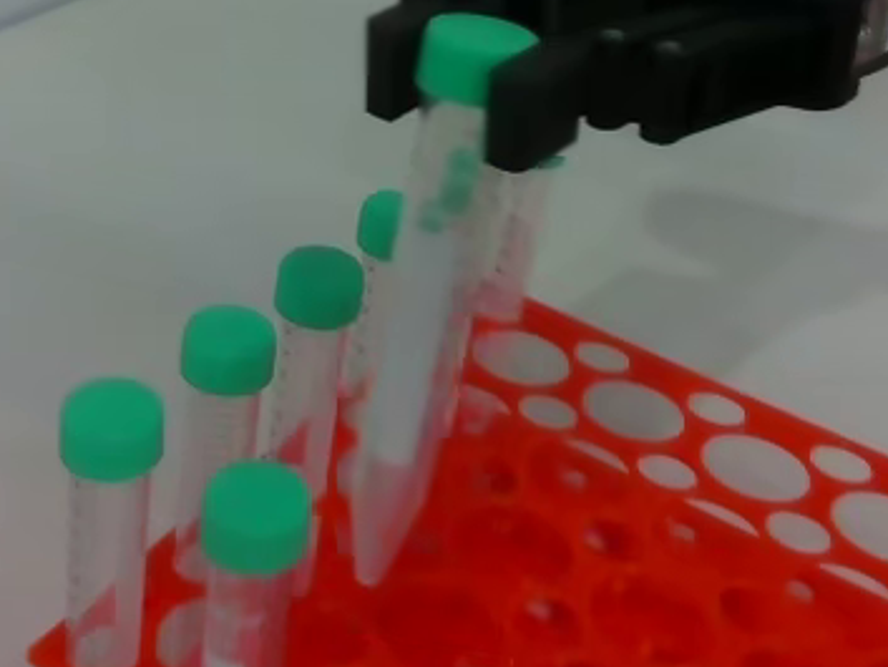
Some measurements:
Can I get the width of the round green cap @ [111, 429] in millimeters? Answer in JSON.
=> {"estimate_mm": 20}
